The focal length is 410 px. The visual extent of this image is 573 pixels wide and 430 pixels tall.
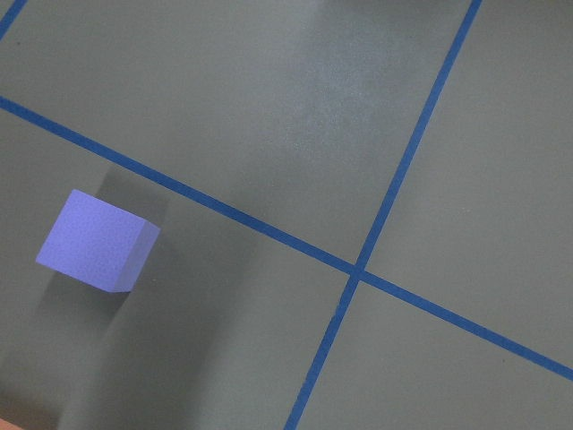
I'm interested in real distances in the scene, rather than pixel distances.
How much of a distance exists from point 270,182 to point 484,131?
230mm

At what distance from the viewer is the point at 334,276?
38.9 cm

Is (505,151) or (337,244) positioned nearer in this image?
(337,244)

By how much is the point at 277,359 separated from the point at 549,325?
0.269m

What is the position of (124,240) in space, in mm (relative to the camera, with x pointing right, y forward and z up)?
(-123, 315, -21)

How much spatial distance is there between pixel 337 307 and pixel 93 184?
0.250 m

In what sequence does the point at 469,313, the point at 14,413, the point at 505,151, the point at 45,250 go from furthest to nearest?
the point at 505,151 > the point at 469,313 > the point at 14,413 > the point at 45,250

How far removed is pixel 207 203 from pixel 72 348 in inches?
6.69

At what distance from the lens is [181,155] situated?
38.9 centimetres

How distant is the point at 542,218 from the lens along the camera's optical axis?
42.1cm

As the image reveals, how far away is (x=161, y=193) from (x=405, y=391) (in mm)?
290

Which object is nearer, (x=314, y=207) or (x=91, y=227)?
(x=91, y=227)

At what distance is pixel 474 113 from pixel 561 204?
130 millimetres

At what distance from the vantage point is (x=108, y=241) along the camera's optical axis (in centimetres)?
31.3

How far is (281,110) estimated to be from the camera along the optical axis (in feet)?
1.334

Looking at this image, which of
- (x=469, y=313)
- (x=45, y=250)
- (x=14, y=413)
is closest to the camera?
(x=45, y=250)

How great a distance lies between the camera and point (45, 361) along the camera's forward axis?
0.350 metres

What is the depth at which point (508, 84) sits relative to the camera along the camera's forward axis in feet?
1.439

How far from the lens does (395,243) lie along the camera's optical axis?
40.0cm

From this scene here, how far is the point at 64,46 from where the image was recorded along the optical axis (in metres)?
0.391

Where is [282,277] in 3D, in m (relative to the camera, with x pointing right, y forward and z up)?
(-0.004, 0.383, -0.059)

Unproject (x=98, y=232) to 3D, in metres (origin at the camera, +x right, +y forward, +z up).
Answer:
(-0.142, 0.313, -0.014)

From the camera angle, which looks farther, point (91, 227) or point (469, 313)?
point (469, 313)
